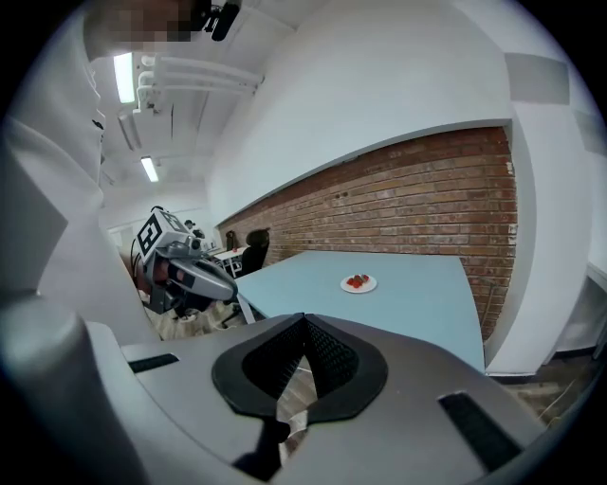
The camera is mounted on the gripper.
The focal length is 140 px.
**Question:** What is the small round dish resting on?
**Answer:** The dish is resting on the table.

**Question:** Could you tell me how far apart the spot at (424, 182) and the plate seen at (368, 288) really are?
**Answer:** 682 millimetres

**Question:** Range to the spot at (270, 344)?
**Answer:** 70 millimetres

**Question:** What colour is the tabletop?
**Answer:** The tabletop is pale blue.

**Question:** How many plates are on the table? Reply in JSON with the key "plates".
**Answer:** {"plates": 1}

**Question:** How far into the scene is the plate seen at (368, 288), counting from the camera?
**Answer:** 542 millimetres

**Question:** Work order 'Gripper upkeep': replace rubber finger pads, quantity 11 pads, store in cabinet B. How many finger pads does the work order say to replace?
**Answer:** The work order says to replace 11 pads.

